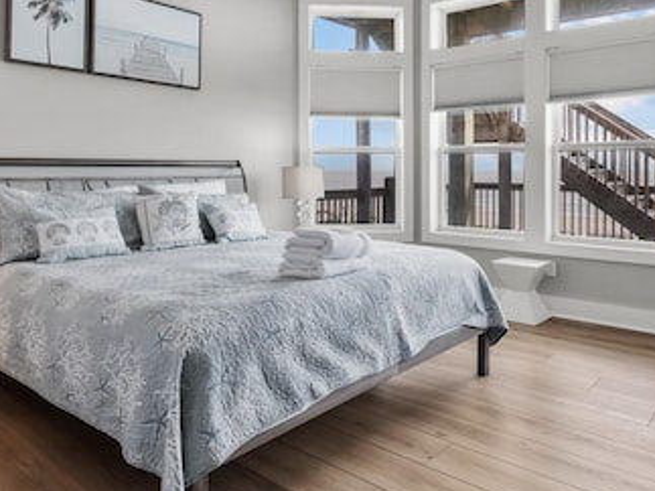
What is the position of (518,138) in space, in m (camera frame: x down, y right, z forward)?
(-0.92, 1.63, 4.63)

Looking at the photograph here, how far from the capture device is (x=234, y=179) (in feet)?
15.0

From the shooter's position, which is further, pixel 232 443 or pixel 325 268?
pixel 325 268

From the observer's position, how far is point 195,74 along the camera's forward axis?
13.7ft

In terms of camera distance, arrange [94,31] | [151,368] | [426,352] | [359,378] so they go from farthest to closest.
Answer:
1. [94,31]
2. [426,352]
3. [359,378]
4. [151,368]

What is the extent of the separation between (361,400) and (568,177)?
2677 millimetres

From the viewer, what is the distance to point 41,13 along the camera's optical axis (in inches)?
130

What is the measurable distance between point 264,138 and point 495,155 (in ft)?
6.65

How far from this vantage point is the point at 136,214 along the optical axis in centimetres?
335

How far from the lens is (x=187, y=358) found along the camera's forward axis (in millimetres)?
1713

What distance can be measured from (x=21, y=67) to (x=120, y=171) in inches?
34.5

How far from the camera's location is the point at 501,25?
4563mm

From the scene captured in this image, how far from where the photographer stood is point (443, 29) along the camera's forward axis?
4.92 metres

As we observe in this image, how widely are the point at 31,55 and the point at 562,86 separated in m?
3.78

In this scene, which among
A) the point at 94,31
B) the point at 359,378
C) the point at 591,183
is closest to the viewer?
the point at 359,378

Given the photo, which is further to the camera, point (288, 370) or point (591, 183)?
point (591, 183)

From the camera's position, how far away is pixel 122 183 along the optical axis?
380 cm

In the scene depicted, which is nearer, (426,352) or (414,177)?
(426,352)

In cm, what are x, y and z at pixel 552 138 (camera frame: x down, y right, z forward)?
(-87, 182, 438)

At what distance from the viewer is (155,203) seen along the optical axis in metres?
3.32

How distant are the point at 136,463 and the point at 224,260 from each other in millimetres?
1207

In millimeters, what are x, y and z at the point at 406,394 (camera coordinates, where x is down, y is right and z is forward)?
(743, 411, 2983)

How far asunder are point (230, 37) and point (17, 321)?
2852mm
